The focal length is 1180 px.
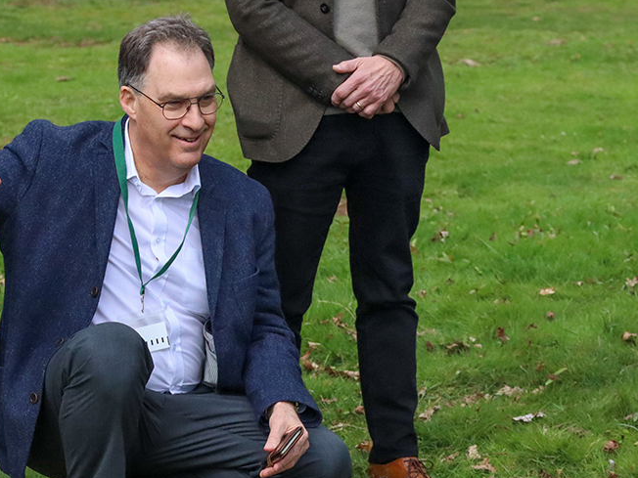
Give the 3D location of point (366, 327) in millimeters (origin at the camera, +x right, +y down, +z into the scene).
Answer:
(168, 316, 4195)

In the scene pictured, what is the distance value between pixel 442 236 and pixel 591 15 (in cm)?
1009

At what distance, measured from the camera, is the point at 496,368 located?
5.34 m

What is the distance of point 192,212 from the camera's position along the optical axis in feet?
11.5

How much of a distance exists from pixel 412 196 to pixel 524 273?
8.81ft

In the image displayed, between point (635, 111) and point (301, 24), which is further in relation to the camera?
point (635, 111)

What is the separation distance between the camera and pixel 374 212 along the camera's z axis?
4061 millimetres

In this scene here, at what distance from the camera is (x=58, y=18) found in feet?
52.2

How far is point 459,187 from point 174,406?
17.7ft

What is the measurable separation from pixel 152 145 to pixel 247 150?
66 centimetres

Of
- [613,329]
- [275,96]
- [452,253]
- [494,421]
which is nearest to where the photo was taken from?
[275,96]

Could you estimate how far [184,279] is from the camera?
137 inches

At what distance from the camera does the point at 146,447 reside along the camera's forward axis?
135 inches

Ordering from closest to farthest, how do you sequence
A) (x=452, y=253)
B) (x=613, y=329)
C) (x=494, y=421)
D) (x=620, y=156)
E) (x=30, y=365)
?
(x=30, y=365) → (x=494, y=421) → (x=613, y=329) → (x=452, y=253) → (x=620, y=156)

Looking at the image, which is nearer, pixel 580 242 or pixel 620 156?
pixel 580 242

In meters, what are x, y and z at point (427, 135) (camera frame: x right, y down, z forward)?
(0.37, -0.35, 4.03)

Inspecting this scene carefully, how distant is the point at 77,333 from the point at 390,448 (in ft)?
4.58

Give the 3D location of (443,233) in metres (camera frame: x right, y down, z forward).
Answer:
(0.78, -0.04, 7.36)

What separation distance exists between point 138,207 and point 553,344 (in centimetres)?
273

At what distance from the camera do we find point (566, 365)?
5.31 metres

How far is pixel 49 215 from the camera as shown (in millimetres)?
3364

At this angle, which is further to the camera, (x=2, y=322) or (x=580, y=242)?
(x=580, y=242)

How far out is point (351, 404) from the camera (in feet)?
16.6
